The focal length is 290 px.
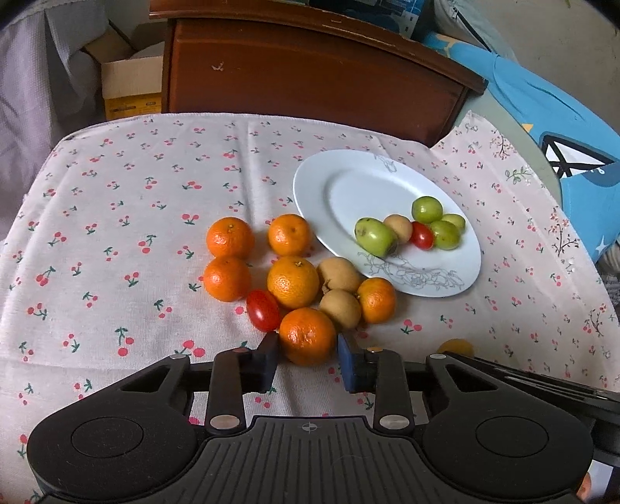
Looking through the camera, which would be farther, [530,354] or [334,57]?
[334,57]

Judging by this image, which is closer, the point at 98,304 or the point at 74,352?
the point at 74,352

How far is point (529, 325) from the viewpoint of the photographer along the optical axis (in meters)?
0.233

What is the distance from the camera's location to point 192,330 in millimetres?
159

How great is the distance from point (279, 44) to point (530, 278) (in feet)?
1.394

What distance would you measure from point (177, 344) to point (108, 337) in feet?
0.148

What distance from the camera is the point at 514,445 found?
0.144ft

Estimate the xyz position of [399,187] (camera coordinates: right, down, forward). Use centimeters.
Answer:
(10.3, -9.4, 31.5)

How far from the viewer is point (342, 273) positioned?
0.188 metres

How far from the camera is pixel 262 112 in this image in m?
0.347

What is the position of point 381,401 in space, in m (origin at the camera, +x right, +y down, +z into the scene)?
(0.019, 0.035, 0.069)

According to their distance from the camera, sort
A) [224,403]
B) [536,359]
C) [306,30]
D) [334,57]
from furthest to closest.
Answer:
[334,57] → [306,30] → [536,359] → [224,403]

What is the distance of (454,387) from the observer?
2.85 inches

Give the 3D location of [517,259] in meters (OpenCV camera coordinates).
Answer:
(0.271, -0.012, 0.310)

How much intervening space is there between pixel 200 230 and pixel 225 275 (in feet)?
0.215

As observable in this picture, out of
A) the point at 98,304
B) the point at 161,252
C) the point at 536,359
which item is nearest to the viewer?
the point at 98,304

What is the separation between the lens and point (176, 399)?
0.235 feet

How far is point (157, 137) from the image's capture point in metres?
0.273

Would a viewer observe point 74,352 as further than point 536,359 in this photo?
No

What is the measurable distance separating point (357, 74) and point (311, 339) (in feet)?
1.146

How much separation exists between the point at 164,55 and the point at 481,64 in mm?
479

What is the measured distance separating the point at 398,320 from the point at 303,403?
9.3cm

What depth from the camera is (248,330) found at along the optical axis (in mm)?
168
